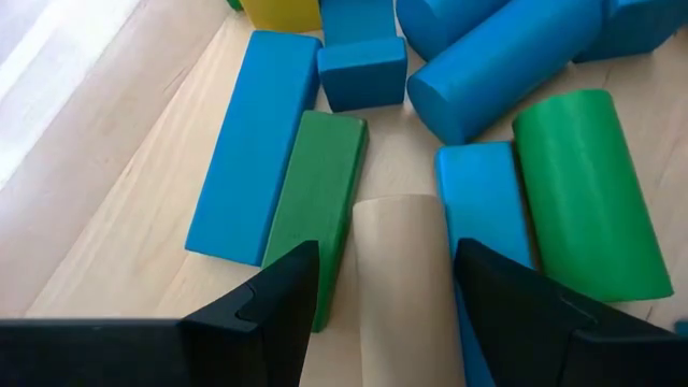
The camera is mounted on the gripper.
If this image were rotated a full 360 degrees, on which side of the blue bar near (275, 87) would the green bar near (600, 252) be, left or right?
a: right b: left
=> a
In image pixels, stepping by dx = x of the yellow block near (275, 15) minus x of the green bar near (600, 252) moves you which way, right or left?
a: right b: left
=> b
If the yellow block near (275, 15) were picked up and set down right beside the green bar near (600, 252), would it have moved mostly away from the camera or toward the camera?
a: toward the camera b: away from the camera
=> a
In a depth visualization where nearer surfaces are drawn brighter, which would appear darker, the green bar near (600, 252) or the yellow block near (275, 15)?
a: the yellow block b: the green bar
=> a
